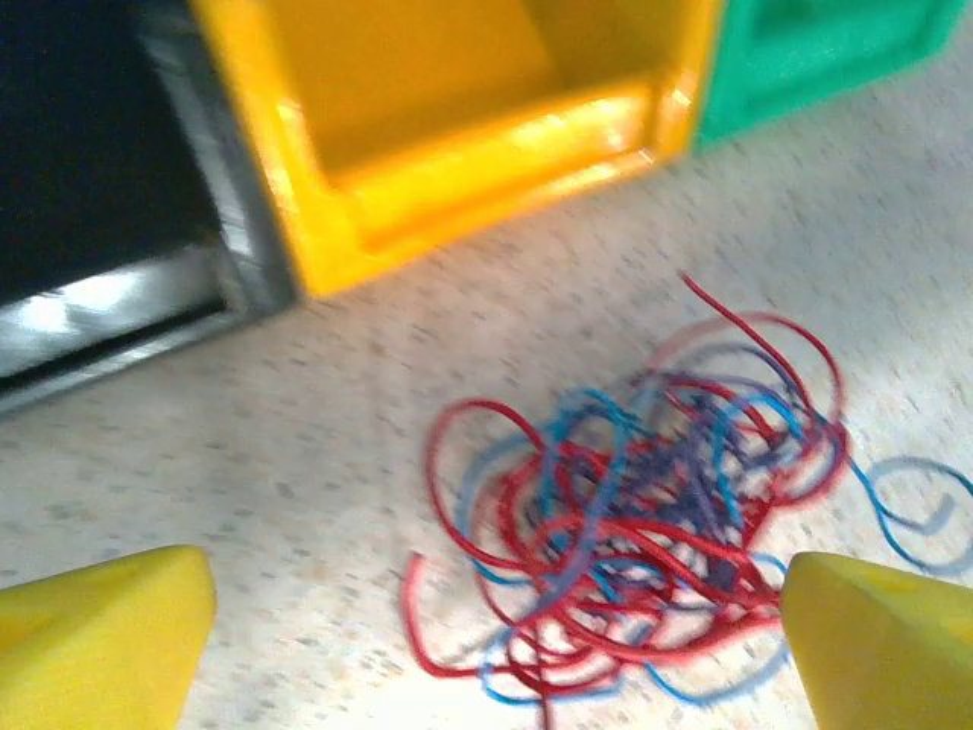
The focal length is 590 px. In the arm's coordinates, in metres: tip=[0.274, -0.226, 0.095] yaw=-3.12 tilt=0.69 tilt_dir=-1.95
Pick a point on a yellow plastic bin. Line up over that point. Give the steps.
Yellow plastic bin: at (411, 122)
Going straight down, the gripper lands at: (408, 523)
Error right in the image ≈ -0.003 m
Error up in the image ≈ 0.121 m
Image right, in the arm's axes = (cos(yaw), sin(yaw)) = (cos(-3.12), sin(-3.12)) = (-1.000, -0.022)
Image up, in the arm's axes = (-sin(yaw), cos(yaw)) = (0.022, -1.000)
Move = error right × image right + error up × image up = -0.003 × (-1.000, -0.022) + 0.121 × (0.022, -1.000) = (0.006, -0.121) m
Target = tip + move = (0.274, -0.226) + (0.006, -0.121) = (0.280, -0.347) m
Length of the move = √(0.006² + (-0.121)²) = 0.121 m
Lined up already (within 0.02 m)? 0.121 ≥ 0.02, so no
